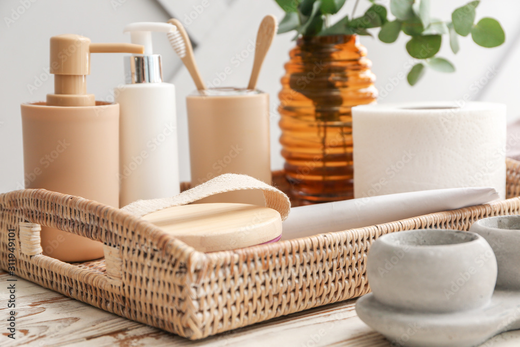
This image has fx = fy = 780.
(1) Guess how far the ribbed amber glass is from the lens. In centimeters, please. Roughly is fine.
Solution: 72 centimetres
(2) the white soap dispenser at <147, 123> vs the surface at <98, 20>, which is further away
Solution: The surface at <98, 20>
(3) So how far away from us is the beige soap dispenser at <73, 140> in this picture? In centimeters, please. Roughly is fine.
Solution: 57 centimetres
